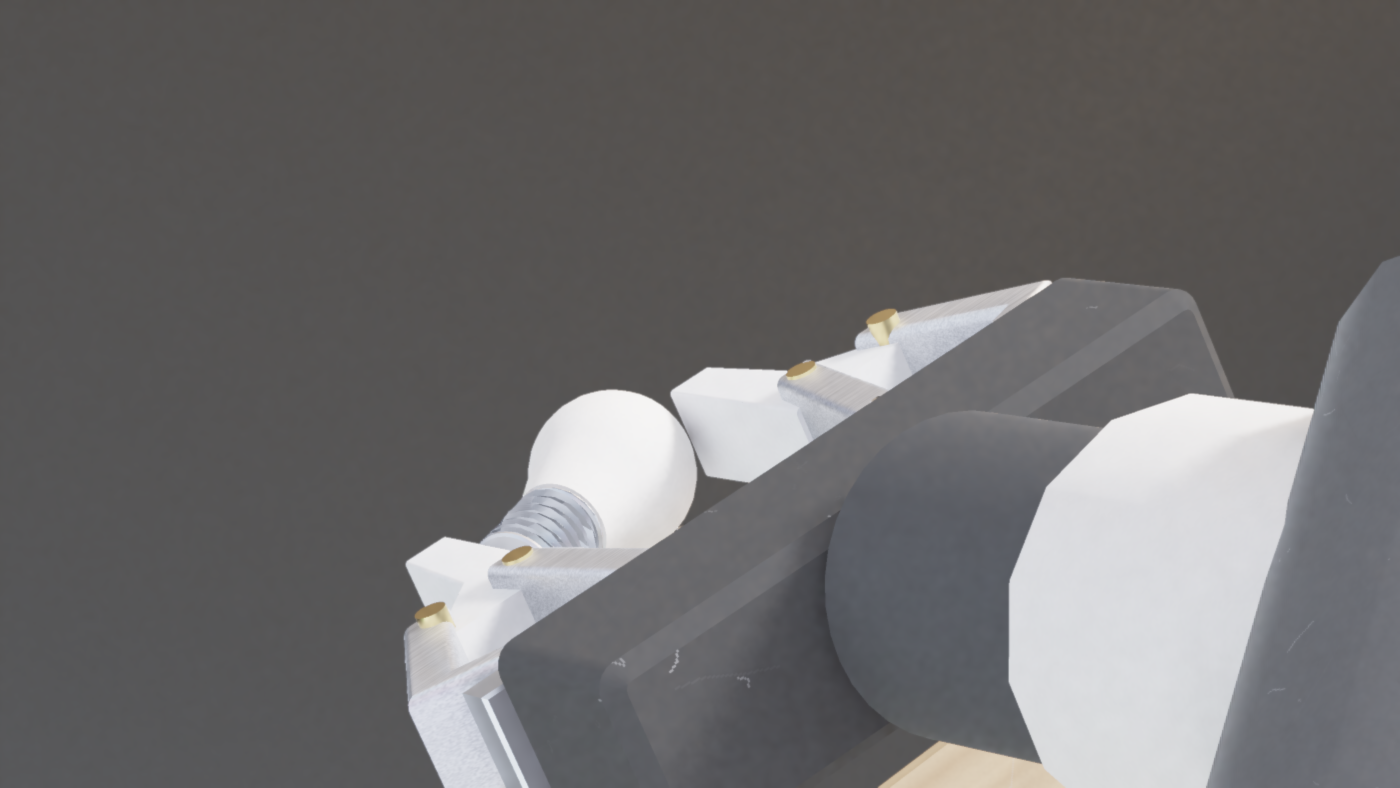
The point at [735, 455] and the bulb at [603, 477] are 2 cm apart.
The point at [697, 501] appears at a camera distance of 188 cm.
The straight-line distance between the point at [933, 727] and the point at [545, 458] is 11 cm.
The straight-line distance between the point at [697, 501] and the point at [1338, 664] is 127 cm.
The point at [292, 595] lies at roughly 187 cm from the camera.
